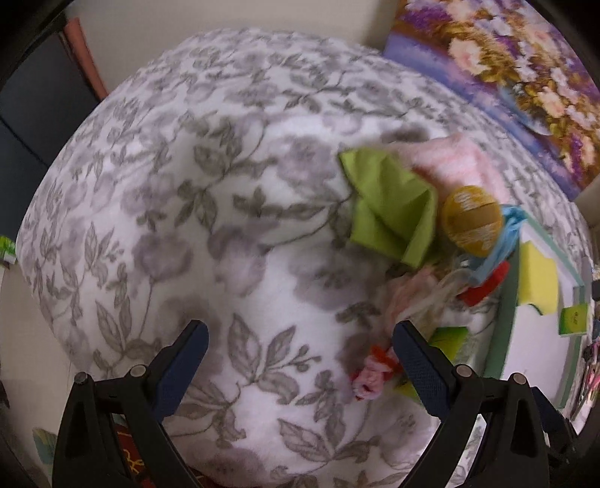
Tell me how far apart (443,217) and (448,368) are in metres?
0.11

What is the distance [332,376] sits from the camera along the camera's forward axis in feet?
0.53

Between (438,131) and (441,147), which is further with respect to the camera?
(438,131)

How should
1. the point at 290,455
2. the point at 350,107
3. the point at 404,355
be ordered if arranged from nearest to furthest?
the point at 404,355
the point at 290,455
the point at 350,107

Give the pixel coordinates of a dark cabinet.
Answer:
(34, 123)

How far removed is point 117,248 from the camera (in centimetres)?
18.1

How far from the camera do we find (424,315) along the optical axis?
14.0cm

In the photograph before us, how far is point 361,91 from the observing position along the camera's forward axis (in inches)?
9.98

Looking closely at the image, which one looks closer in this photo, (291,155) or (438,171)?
(438,171)

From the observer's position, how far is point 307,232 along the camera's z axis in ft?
0.63

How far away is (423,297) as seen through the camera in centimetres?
14.0

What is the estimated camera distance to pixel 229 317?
0.17 metres

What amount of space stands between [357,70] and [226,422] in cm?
48.0

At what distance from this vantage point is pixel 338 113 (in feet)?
0.77

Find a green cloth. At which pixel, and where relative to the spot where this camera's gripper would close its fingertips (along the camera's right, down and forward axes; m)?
(389, 203), offset (0.074, -0.079, 0.043)

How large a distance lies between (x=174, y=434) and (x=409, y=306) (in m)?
0.22

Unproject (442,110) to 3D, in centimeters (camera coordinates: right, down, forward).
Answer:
(22.9, -23.5, 25.7)

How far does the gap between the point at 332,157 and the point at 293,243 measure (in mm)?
100

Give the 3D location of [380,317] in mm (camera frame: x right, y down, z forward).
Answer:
(66, 48, 174)
